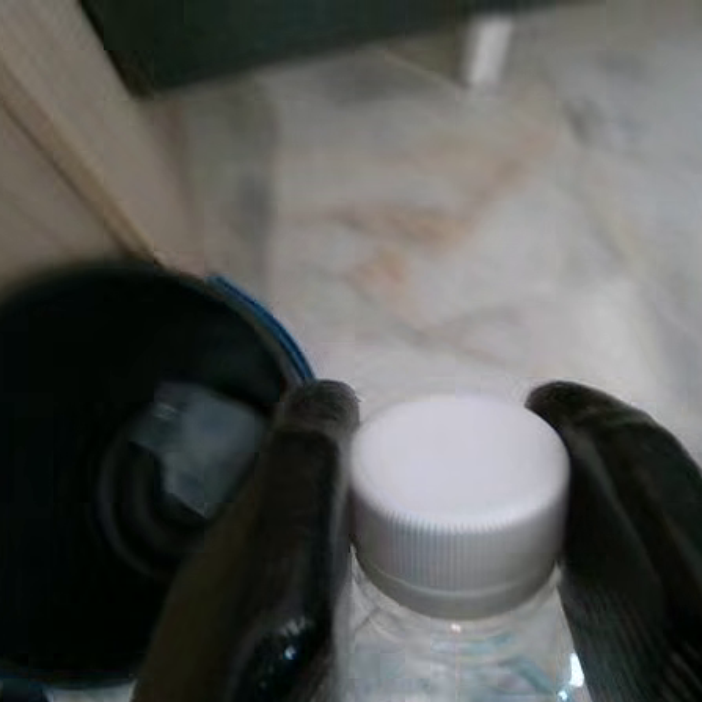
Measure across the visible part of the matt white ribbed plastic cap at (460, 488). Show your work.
Physical size ≈ 3.0 cm
Opposite edges: (460, 396), (460, 621)
Size in the image = 621 - 396 = 225 px
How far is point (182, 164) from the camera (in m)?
0.79
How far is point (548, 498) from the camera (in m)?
0.07
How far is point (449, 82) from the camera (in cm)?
85.4
